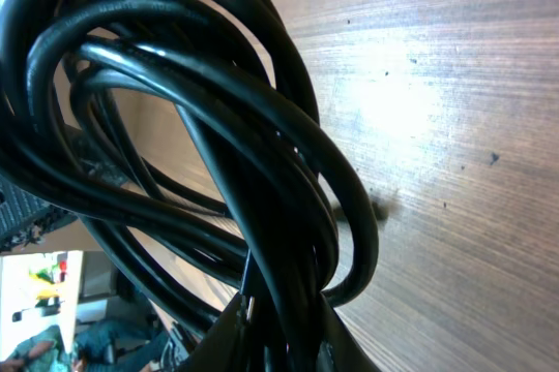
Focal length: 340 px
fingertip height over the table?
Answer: approx. 8.1 inches
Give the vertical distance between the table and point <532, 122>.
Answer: approx. 0.0 inches
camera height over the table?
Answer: approx. 10.7 inches
